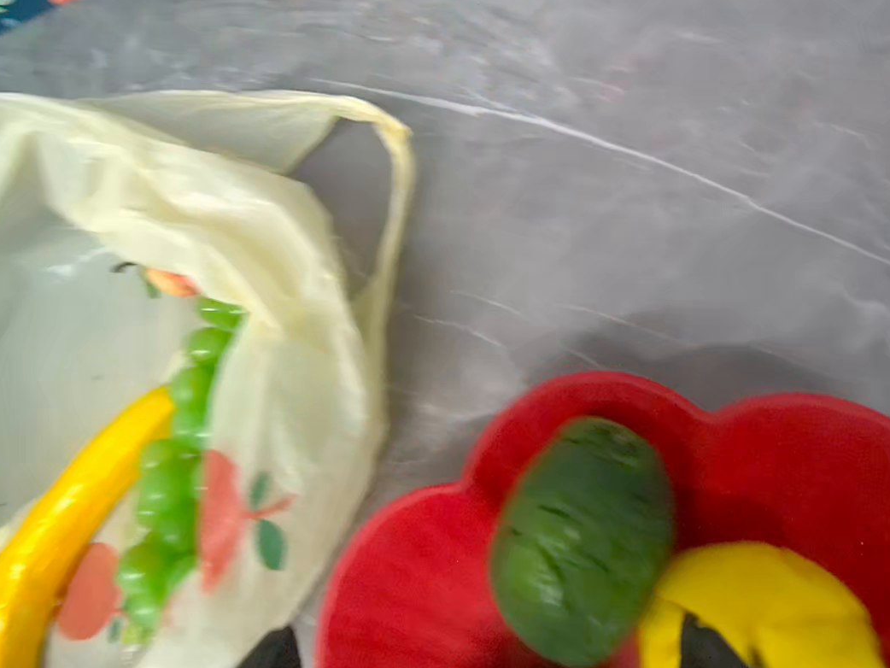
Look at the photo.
**What's the as-the-crow-flies distance from the dark green wrinkled fruit at (586, 523) to the red plate at (802, 472)? Tell me briefly.**
Looks like 0.075m.

**gripper aperture needed for the dark green wrinkled fruit at (586, 523)? Tell me briefly.**
Best guess: 0.049m.

**Depth reading at the red plate at (802, 472)? Tell me briefly.**
Looks like 0.187m.

